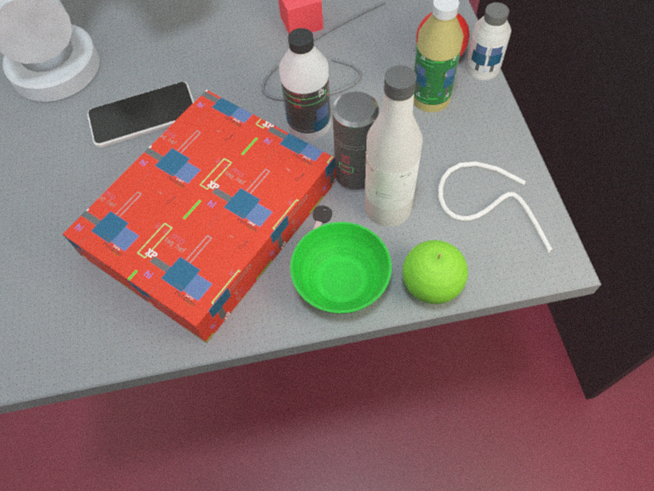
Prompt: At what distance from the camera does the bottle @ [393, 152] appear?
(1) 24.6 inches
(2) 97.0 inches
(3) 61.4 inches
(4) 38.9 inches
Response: 1

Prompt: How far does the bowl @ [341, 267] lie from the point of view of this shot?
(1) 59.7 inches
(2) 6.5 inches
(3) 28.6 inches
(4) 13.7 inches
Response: 3

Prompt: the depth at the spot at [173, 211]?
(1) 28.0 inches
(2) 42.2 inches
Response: 1

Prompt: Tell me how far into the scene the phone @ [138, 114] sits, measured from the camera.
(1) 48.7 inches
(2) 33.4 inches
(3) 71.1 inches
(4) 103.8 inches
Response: 2

